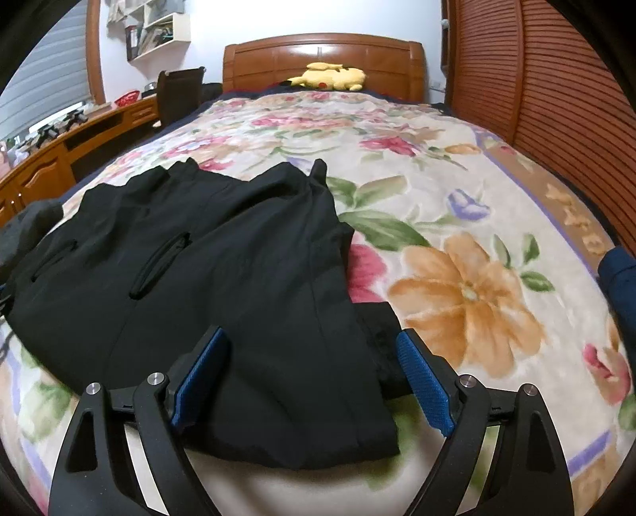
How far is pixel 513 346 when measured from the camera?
0.14 m

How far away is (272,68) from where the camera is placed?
1.34m

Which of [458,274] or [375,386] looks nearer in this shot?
[375,386]

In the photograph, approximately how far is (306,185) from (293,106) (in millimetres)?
1100

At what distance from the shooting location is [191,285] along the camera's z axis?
0.505 ft

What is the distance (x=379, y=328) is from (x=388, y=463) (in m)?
0.08

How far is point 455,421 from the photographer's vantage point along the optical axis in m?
0.05

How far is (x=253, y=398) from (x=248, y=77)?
1.97m

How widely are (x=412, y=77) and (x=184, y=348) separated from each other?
193.2cm

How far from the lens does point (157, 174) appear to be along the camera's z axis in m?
0.27

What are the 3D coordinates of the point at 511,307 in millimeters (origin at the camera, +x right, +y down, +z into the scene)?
(182, 40, 164)

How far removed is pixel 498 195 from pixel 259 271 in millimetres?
386

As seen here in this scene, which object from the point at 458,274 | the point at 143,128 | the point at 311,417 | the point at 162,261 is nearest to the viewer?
the point at 311,417

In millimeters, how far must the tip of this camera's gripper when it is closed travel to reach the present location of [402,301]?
85

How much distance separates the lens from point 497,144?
40.9 cm

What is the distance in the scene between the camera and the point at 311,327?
0.13 m

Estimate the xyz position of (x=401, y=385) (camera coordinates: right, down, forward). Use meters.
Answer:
(0.048, 0.066, 0.113)

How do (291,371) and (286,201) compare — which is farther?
(286,201)

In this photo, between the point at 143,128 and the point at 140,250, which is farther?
the point at 143,128

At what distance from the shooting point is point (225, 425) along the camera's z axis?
3.39 inches

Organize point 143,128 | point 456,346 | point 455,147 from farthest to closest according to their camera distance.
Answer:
point 143,128
point 455,147
point 456,346

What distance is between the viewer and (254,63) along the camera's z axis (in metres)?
1.32

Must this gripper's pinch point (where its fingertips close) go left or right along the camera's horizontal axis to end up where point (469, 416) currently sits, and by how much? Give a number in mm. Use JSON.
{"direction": "right", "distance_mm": 45}

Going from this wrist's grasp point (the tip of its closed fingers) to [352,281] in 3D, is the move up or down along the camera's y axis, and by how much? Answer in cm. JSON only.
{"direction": "up", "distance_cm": 2.2}

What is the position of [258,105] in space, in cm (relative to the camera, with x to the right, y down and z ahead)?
(-28.9, -87.7, 113.3)

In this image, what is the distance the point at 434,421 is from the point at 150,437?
0.09 meters

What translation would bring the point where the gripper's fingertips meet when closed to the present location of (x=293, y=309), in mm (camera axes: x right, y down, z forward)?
(-11, -10, 12)
